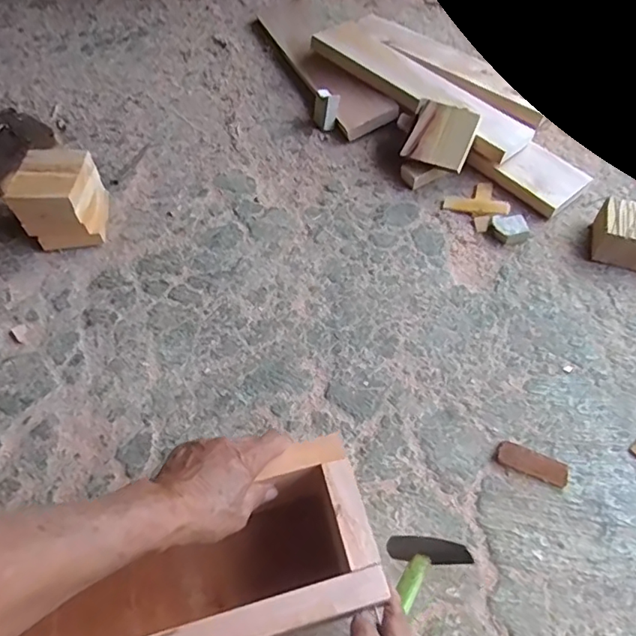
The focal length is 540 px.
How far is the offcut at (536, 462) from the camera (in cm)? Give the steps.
Endpoints: (496, 449), (567, 478)
True size ~ 9.9 cm
Size in the image = sqrt((567 - 496)**2 + (478 - 449)**2) = 77 px
Distance from the camera = focal length * true size / size in the image = 540 * 9.9 / 77 = 69.4 cm
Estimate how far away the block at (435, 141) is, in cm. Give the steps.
Endpoints: (450, 105), (430, 165)
True size ~ 11.2 cm
Size in the image = sqrt((450 - 430)**2 + (165 - 105)**2) = 63 px
Distance from the camera = focal length * true size / size in the image = 540 * 11.2 / 63 = 96.0 cm
